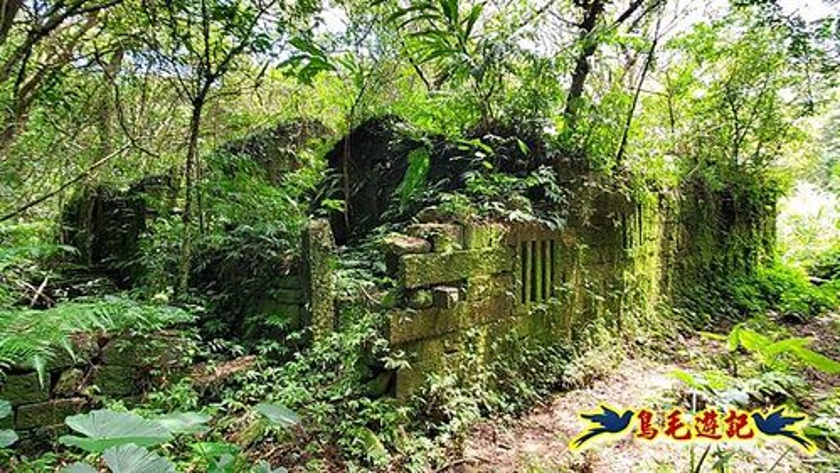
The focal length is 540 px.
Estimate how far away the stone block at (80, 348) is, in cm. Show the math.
Endpoints: (47, 367), (100, 335)
Physical size ≈ 36.5 cm
Apparent size = √((100 − 47)² + (367 − 335)²) = 62 px
Depth = focal length × physical size / apparent size = 540 × 36.5 / 62 = 317.9 cm
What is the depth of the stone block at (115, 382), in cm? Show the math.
Endpoints: (92, 380), (136, 380)
Physical size ≈ 26.7 cm
Apparent size = 136 − 92 = 44 px
Depth = focal length × physical size / apparent size = 540 × 26.7 / 44 = 327.7 cm
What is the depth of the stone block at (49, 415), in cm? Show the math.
Endpoints: (13, 416), (86, 402)
Physical size ≈ 40.8 cm
Apparent size = √((86 − 13)² + (416 − 402)²) = 74 px
Depth = focal length × physical size / apparent size = 540 × 40.8 / 74 = 297.7 cm
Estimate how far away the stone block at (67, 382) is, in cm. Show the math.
Endpoints: (53, 394), (84, 371)
Physical size ≈ 21.9 cm
Apparent size = √((84 − 53)² + (394 − 371)²) = 39 px
Depth = focal length × physical size / apparent size = 540 × 21.9 / 39 = 303.2 cm
